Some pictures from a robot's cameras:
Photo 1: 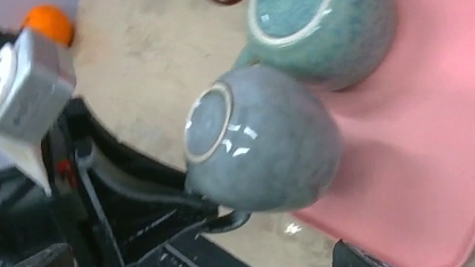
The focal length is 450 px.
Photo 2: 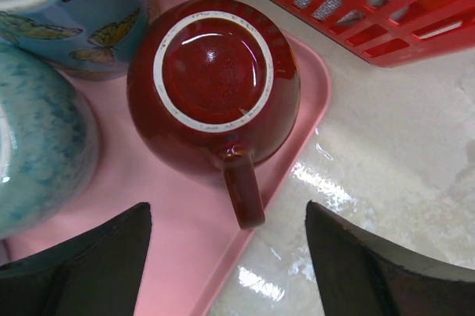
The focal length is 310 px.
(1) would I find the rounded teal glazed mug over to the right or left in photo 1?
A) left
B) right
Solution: B) right
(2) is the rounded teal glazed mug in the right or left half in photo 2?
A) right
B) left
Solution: B) left
